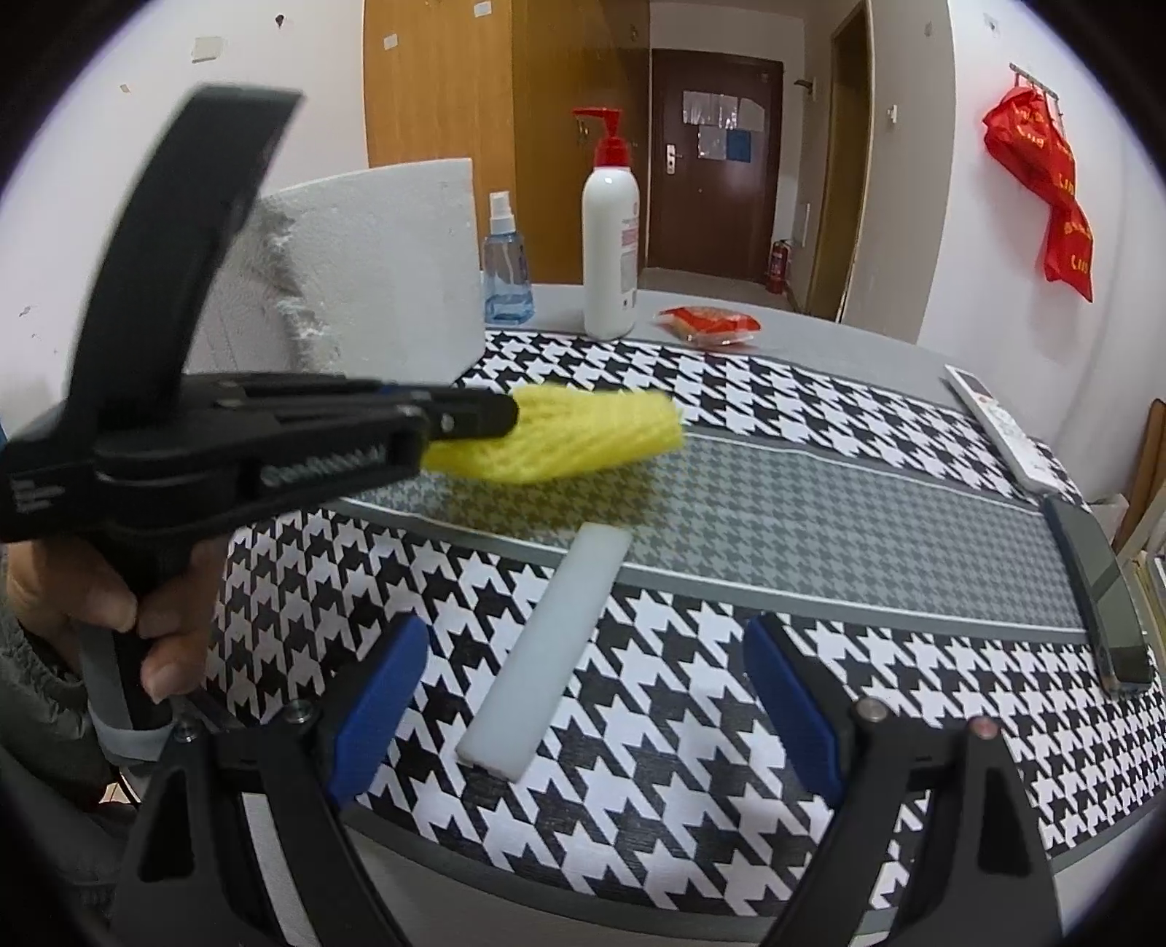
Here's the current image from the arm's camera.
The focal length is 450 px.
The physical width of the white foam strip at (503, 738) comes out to 2.2 cm.
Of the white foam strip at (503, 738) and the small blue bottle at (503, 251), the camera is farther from the small blue bottle.
